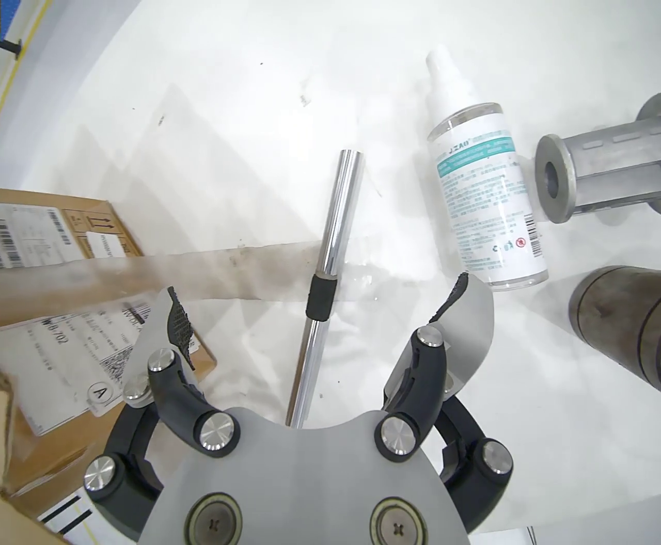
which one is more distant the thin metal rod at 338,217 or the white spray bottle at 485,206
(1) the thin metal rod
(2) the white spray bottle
(1)
